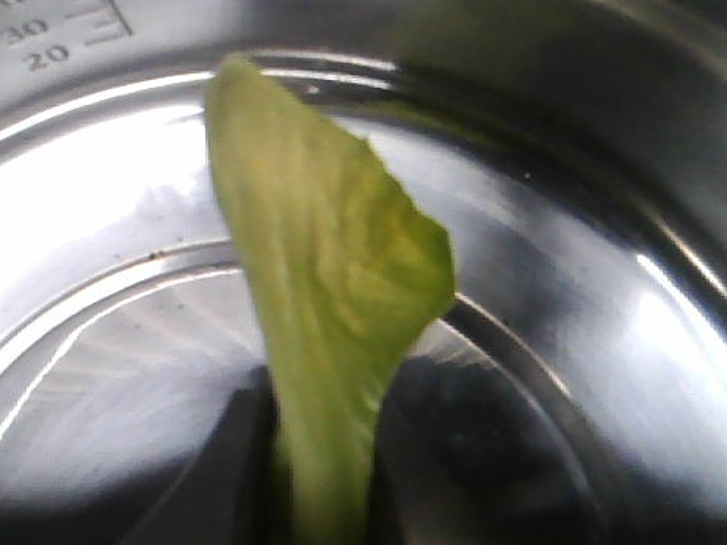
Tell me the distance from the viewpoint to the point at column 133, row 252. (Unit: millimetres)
Approx. 123 millimetres
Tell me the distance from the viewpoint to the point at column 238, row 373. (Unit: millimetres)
Approx. 123 millimetres
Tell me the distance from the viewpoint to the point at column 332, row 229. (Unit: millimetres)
Approx. 95 millimetres
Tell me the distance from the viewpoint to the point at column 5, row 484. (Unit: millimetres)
Approx. 118 millimetres
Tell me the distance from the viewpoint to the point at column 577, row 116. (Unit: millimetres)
Approx. 117 millimetres
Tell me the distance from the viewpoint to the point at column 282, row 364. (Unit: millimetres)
Approx. 94 millimetres
